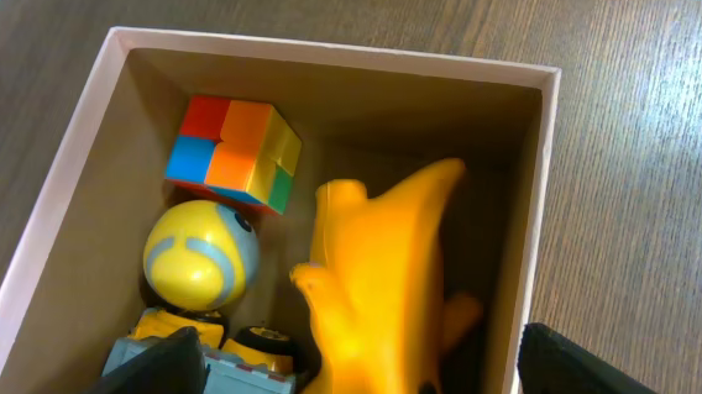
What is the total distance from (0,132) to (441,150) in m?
0.342

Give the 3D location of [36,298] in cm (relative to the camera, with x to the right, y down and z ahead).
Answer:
(-12.8, 4.1, 16.5)

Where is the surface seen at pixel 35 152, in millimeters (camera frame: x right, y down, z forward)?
(-238, -33, 310)

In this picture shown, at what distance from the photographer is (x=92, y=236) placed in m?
0.186

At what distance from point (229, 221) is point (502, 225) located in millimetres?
145

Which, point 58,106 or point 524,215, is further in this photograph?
point 58,106

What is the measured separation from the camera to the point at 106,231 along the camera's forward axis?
193mm

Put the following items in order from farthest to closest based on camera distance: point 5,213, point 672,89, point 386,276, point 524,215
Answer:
1. point 5,213
2. point 672,89
3. point 386,276
4. point 524,215

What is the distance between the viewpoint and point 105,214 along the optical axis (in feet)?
0.624

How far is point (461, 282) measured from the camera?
0.215 meters

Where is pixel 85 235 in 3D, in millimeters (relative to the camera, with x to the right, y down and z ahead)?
(-118, 17, 182)

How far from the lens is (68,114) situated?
1.026 feet

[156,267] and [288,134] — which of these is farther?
[288,134]

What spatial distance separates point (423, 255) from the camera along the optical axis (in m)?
0.169

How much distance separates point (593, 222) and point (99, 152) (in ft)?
0.807

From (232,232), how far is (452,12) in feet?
0.646

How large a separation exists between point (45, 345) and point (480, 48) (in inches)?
10.82

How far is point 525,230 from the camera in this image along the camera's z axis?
12.1cm

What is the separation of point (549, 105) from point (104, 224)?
0.641ft

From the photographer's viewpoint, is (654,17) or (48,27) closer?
(654,17)

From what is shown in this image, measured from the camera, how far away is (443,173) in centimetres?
17.6

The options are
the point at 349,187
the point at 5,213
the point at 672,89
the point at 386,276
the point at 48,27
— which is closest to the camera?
the point at 386,276

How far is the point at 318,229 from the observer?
7.45 inches
